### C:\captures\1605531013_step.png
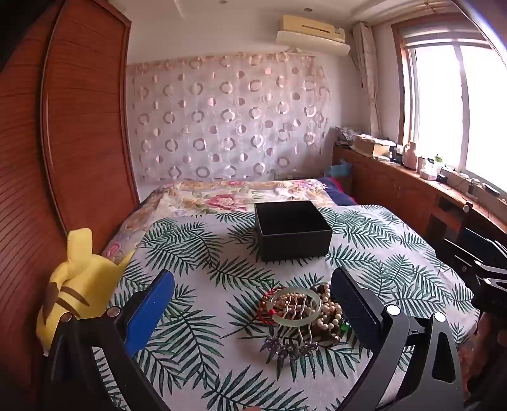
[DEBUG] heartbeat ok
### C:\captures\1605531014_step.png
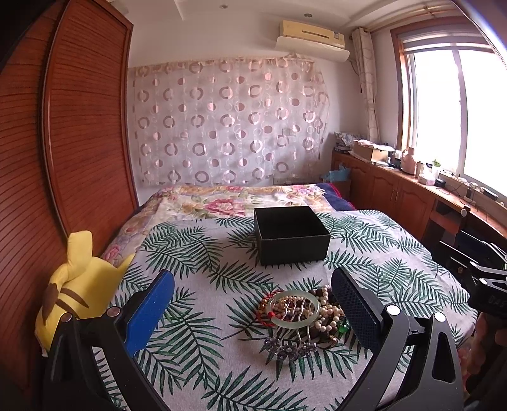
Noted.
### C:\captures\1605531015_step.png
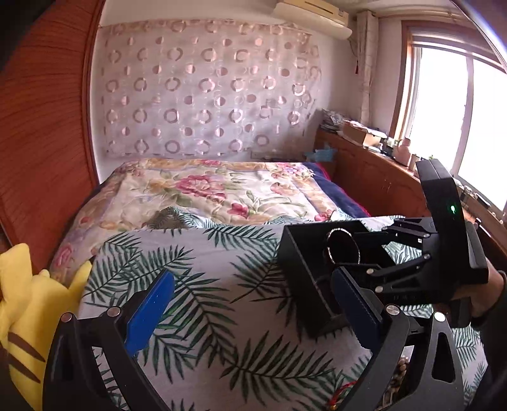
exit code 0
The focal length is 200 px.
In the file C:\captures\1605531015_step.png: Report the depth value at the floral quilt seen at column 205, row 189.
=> Its depth is about 0.998m.
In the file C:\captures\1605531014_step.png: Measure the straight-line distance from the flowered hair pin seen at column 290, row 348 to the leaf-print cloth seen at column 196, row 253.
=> Just about 0.262m.
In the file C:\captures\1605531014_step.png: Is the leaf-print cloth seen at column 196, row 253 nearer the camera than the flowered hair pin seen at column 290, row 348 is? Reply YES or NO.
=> NO
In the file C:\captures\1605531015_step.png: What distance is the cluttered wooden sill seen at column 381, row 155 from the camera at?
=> Somewhere near 1.371m.
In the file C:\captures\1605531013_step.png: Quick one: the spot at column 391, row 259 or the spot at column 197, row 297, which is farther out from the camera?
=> the spot at column 391, row 259
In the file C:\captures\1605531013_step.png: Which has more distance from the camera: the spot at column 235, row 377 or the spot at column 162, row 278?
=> Looks like the spot at column 235, row 377.
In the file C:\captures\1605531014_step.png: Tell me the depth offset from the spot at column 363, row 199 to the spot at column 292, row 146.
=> My estimate is 0.405m.
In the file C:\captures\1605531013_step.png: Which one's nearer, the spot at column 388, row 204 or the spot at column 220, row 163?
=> That's the spot at column 388, row 204.
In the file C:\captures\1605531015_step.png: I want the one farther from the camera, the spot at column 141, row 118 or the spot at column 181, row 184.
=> I think the spot at column 141, row 118.
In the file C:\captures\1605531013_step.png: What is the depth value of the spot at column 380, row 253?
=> The camera is 0.336m from the spot at column 380, row 253.
